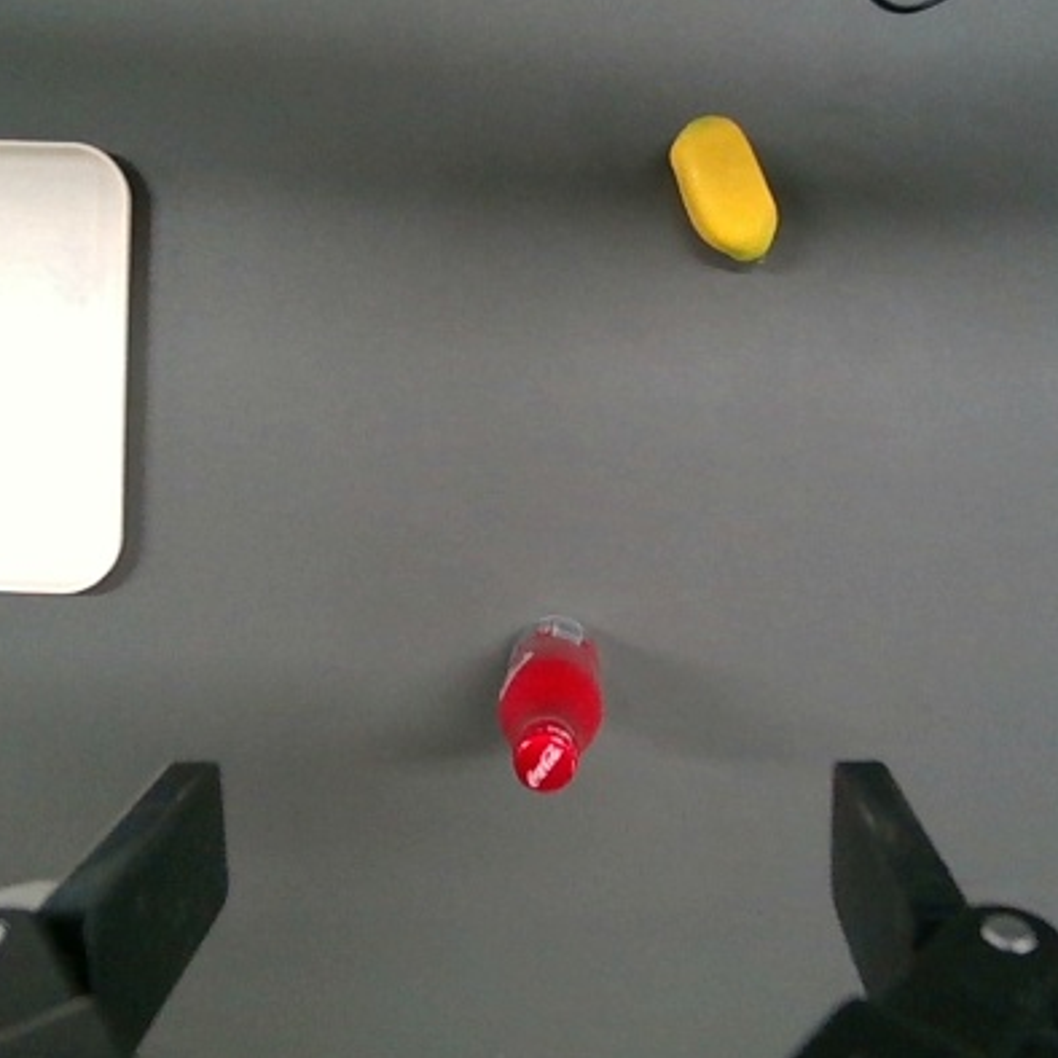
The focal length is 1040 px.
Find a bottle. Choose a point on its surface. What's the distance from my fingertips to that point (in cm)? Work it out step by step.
Where the fingertips would meet: pixel (517, 781), depth ≈ 15.5 cm
Bottle: pixel (549, 699), depth ≈ 48.0 cm
Forward = object depth - fingertip depth = 48.0 - 15.5 = 32.5 cm
Right of the fingertips ≈ -0.6 cm
Down from the fingertips ≈ 7.4 cm
Straight-line distance = sqrt(forward^2 + right^2 + down^2) = sqrt(32.5^2 + (-0.6)^2 + 7.4^2) = 33.3 cm
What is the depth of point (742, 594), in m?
0.624
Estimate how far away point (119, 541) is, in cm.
61.5
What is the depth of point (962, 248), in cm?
62.5
